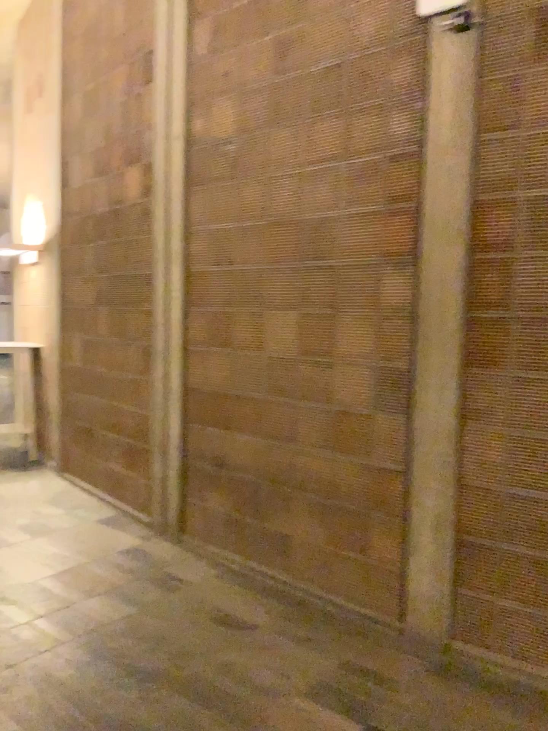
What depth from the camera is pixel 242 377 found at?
3.63m

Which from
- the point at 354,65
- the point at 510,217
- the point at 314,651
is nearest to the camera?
the point at 510,217

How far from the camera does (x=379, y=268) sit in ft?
9.78

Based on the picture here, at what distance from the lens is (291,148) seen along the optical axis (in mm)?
3322

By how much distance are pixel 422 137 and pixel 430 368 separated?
41.7 inches

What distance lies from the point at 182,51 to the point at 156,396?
7.39ft

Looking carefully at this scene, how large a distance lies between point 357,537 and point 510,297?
142 cm

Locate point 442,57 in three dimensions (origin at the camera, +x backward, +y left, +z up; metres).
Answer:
(-2.69, -0.74, 1.35)

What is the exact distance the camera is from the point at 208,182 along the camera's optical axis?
12.4 ft

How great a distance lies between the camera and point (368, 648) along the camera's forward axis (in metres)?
2.83

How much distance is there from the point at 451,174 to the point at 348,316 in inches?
32.8

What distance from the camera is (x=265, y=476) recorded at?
11.7ft

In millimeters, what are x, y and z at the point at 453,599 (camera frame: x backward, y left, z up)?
(-2801, -820, -1085)

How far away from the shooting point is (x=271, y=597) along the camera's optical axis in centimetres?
331

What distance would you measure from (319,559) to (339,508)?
332mm

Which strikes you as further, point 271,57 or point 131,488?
point 131,488

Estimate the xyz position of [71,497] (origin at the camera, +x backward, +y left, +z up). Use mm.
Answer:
(-4922, 1645, -1077)

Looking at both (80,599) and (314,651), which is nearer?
(314,651)

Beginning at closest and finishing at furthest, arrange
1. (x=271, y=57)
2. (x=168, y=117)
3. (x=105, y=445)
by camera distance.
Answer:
1. (x=271, y=57)
2. (x=168, y=117)
3. (x=105, y=445)

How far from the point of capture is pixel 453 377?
275 centimetres

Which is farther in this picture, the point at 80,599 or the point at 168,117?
the point at 168,117

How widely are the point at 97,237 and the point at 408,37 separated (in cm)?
304

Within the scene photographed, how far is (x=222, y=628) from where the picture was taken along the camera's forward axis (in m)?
2.96
